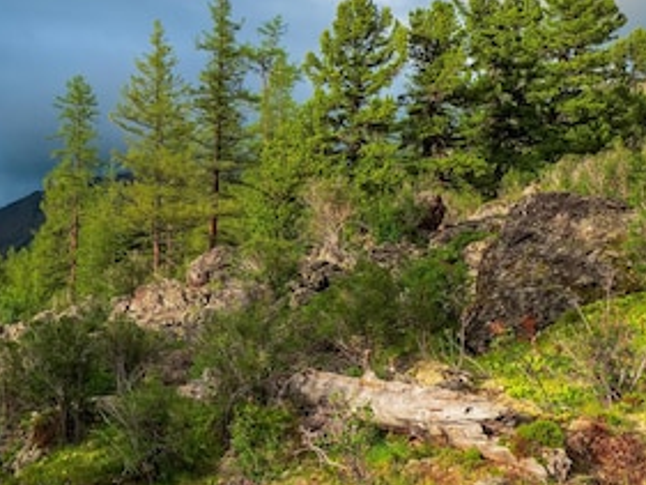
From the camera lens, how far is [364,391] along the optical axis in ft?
43.7

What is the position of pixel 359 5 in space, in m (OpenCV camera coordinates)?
(1.67, -11.48, 35.79)

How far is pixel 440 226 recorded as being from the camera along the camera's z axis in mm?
25170

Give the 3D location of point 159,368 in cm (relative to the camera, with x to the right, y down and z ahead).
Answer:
(-421, 322, 1855)

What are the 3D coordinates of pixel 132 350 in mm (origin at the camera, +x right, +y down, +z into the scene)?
(-4696, 2633, 17677)

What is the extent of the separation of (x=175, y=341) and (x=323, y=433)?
27.6 ft

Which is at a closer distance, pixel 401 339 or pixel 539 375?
pixel 539 375

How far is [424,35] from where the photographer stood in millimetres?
37500

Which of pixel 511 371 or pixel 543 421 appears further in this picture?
pixel 511 371

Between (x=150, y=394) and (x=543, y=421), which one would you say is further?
(x=150, y=394)

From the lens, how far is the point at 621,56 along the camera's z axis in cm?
4621

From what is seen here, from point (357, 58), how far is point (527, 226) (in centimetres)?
2046

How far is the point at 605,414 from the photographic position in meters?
11.0

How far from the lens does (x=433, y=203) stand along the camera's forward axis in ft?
84.6

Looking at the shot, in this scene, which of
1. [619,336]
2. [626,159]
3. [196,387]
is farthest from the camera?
[626,159]

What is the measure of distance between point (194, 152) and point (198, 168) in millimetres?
1300

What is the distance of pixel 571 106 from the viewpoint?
126 feet

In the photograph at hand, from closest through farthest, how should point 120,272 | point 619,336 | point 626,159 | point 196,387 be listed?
point 619,336 → point 196,387 → point 626,159 → point 120,272

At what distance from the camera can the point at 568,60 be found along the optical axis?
39.6 m

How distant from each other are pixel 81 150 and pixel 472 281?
33.4m

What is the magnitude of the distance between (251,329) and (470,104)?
26017 millimetres

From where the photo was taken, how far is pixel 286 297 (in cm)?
2218

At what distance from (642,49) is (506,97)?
80.4 ft
